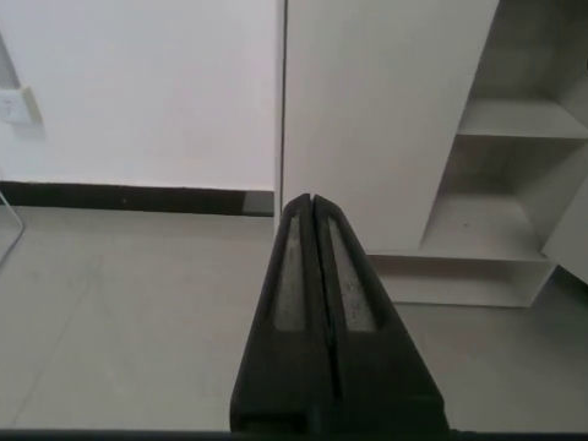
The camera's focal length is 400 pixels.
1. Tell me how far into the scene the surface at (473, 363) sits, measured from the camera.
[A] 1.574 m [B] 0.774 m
B
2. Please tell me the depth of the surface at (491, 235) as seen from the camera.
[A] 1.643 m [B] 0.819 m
B
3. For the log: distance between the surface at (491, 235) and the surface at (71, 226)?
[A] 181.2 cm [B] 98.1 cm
B
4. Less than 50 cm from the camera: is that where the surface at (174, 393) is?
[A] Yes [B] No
B
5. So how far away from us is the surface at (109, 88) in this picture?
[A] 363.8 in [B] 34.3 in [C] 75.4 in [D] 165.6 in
B
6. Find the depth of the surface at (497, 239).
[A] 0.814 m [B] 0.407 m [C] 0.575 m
A
